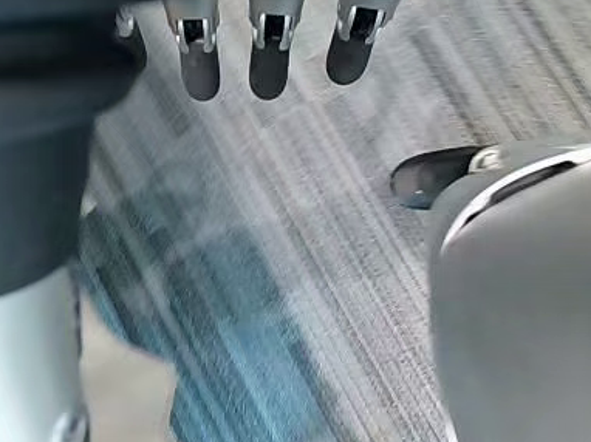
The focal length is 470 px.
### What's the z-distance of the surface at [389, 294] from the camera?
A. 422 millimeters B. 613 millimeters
B. 613 millimeters

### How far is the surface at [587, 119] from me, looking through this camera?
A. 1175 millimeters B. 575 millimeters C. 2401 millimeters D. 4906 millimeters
B. 575 millimeters

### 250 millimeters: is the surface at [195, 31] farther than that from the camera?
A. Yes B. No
B. No

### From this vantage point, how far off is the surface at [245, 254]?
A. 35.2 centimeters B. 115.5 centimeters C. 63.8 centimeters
C. 63.8 centimeters

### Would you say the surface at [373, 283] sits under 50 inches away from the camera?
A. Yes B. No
A. Yes

